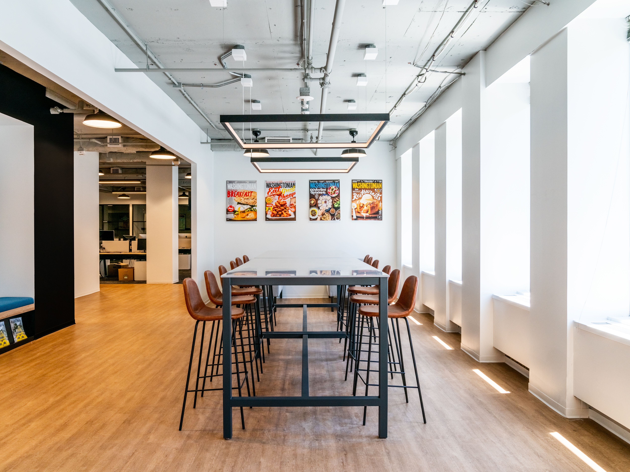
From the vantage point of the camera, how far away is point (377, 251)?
9.12m

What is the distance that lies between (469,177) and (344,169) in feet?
13.5

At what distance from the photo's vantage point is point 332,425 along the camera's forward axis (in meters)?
2.89

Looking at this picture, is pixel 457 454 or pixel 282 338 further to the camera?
pixel 282 338

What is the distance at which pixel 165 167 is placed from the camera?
36.1ft

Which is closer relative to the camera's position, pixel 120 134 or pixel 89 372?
pixel 89 372

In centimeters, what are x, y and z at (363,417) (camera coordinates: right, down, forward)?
(36, 136, 296)

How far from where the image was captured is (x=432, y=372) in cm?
408

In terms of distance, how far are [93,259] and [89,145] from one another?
9.09ft

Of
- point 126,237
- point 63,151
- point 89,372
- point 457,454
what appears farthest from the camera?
point 126,237

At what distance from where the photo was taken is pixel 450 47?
4.43 metres

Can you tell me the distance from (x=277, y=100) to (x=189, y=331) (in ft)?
12.4

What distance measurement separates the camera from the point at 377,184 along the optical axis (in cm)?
912

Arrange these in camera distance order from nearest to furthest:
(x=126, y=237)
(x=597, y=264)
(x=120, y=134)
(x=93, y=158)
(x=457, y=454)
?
(x=457, y=454) < (x=597, y=264) < (x=120, y=134) < (x=93, y=158) < (x=126, y=237)

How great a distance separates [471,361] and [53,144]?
636 centimetres

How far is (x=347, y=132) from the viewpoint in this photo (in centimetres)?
834

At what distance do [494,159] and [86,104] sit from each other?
5501 mm

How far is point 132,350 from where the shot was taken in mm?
4780

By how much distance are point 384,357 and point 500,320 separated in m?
2.14

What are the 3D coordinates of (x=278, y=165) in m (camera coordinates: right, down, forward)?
(-0.87, -1.69, 9.35)

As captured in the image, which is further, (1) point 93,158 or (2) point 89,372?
(1) point 93,158

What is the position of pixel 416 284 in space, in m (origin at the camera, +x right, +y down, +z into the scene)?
(0.85, 0.41, 3.31)

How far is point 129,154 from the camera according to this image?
9.54 m
